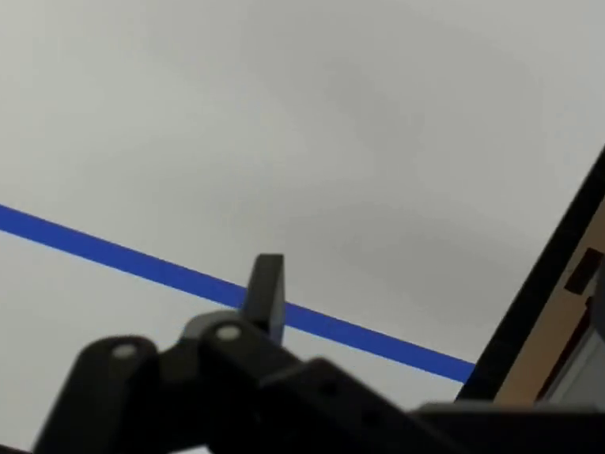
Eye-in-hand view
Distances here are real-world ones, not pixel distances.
Q1. How far does the spot at pixel x=73, y=230 sit from the spot at pixel x=490, y=269? A rough figure will do.
A1. About 14 in.

Q2. How much distance separates the camera from the spot at pixel x=490, y=269? A rough figure will do.
A2. About 20 in.

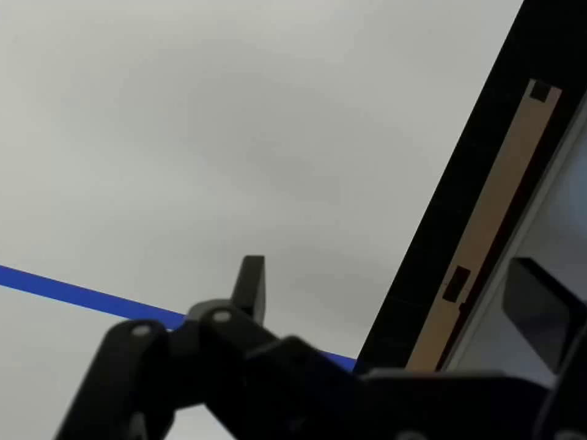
Q3. How far does the spot at pixel x=401, y=252 sit from the spot at pixel x=416, y=87? A rough figure will do.
A3. About 7 in.

Q4. How much distance separates the camera from the spot at pixel x=536, y=335? A rough figure will do.
A4. About 5 in.

